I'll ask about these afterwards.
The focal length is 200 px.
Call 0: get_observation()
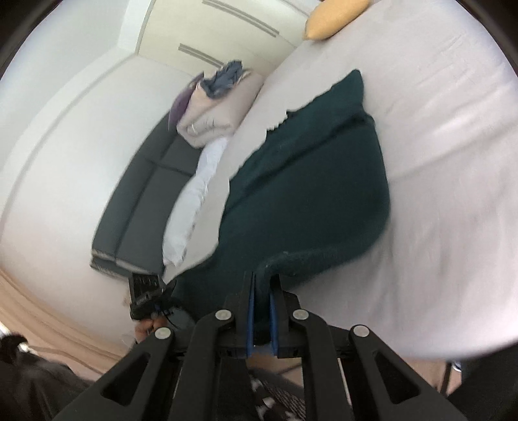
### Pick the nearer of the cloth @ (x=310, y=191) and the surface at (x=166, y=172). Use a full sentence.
Measured from the camera, the closer of the cloth @ (x=310, y=191) and the surface at (x=166, y=172) is the cloth @ (x=310, y=191).

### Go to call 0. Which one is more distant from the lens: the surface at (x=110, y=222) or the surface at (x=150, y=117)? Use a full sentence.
Of the surface at (x=110, y=222) and the surface at (x=150, y=117), the one with the larger depth is the surface at (x=150, y=117).

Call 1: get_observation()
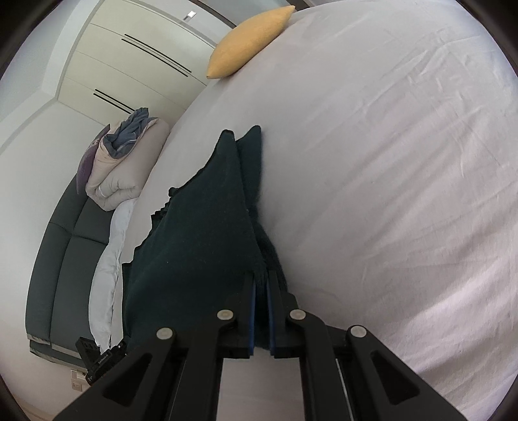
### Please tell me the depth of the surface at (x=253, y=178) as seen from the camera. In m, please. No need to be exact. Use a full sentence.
From the lens, the surface at (x=253, y=178) is about 0.2m away.

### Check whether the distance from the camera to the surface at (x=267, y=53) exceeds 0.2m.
Yes.

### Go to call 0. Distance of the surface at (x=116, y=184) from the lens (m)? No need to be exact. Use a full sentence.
In camera coordinates, the surface at (x=116, y=184) has a depth of 1.4m.

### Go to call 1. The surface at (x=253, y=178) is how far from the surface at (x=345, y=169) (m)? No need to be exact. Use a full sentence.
distance from the surface at (x=345, y=169) to the surface at (x=253, y=178) is roughly 0.1m

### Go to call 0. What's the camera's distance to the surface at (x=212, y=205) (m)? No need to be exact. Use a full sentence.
The camera sees the surface at (x=212, y=205) at a depth of 0.9m.

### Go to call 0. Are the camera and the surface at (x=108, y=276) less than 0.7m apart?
No.

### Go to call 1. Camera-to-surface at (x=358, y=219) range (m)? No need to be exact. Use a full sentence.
The camera's distance to the surface at (x=358, y=219) comes out to 0.1m.

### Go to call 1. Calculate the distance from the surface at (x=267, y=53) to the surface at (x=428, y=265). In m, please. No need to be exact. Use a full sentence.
The surface at (x=267, y=53) and the surface at (x=428, y=265) are 0.6m apart.

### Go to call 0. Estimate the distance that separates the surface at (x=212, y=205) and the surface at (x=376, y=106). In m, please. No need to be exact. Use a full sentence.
The real-world distance between the surface at (x=212, y=205) and the surface at (x=376, y=106) is approximately 0.8m.

